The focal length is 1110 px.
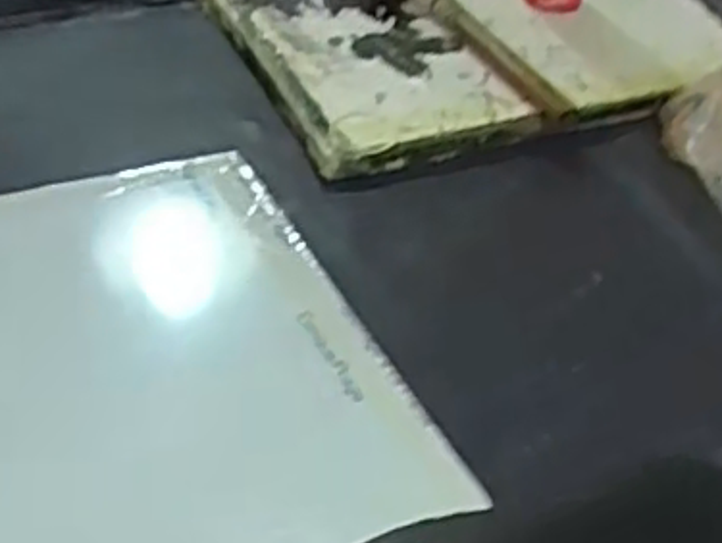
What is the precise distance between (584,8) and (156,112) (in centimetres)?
39.7

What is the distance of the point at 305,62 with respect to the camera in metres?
0.90

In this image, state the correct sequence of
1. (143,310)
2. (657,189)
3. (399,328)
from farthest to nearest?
(657,189)
(143,310)
(399,328)

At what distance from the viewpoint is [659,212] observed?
81.7 centimetres

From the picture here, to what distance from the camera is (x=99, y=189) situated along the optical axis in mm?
784

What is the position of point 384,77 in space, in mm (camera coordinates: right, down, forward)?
(19, -155, 896)

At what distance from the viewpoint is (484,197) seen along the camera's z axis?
2.754ft

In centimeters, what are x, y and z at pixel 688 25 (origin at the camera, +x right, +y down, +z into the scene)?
(30.1, -22.6, 101.7)

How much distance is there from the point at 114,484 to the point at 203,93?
38.9cm

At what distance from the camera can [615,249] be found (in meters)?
0.78

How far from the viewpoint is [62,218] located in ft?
2.51

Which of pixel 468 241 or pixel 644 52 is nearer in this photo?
pixel 468 241

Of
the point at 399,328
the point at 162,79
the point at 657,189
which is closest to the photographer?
the point at 399,328

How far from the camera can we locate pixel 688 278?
2.458 ft

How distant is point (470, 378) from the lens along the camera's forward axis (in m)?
0.67

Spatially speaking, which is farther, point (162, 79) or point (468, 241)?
point (162, 79)

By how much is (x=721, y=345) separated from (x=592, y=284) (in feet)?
0.32

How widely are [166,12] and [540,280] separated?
44.3cm

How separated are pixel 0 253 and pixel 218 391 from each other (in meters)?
0.18

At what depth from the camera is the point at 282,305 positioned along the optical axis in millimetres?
710

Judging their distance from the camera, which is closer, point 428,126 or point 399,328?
point 399,328

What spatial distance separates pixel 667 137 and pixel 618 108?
6.3 cm

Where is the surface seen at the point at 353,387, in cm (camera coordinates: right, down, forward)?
(-0.5, 7.0, 66.5)
